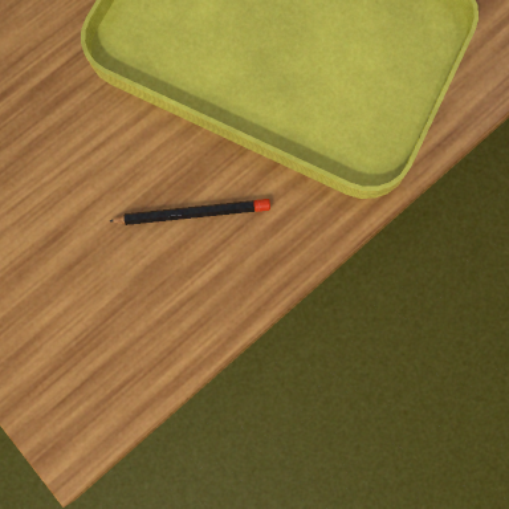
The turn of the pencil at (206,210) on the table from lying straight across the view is 6°.
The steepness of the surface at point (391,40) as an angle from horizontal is 0°.
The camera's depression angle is 79°.
